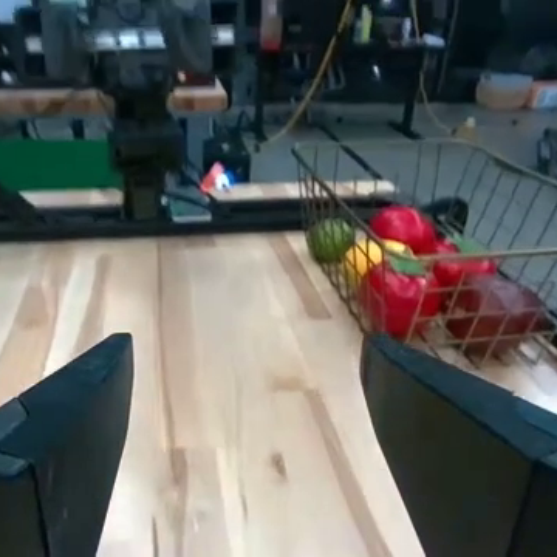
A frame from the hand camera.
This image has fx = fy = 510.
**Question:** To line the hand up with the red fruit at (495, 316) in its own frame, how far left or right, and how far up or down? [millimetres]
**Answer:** 215 millimeters to the right / 117 millimeters down

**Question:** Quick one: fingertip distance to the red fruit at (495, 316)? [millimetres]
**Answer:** 364 millimeters

